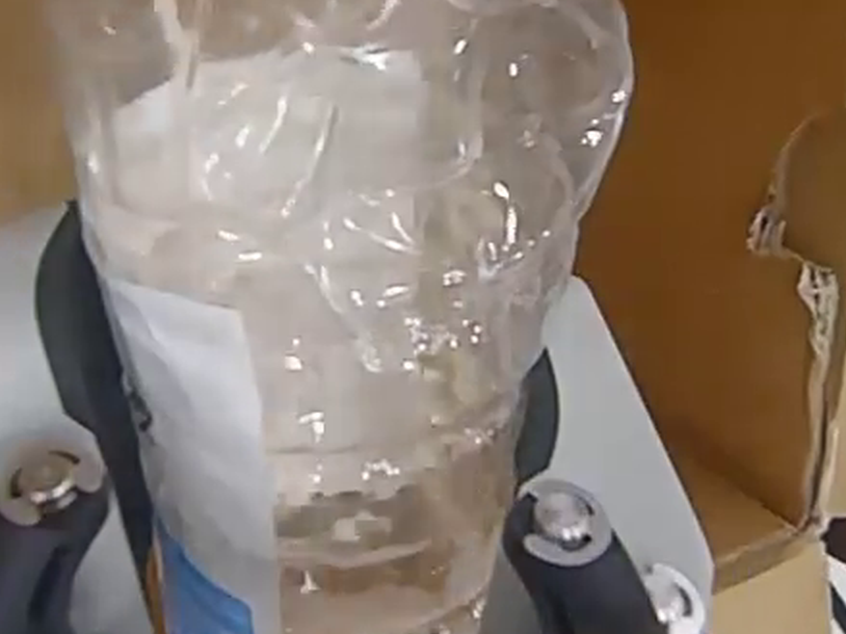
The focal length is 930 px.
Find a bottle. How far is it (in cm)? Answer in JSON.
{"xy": [328, 182], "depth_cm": 8.7}
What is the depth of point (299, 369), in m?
0.096
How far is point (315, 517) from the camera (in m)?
0.107
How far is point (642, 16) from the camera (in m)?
0.303
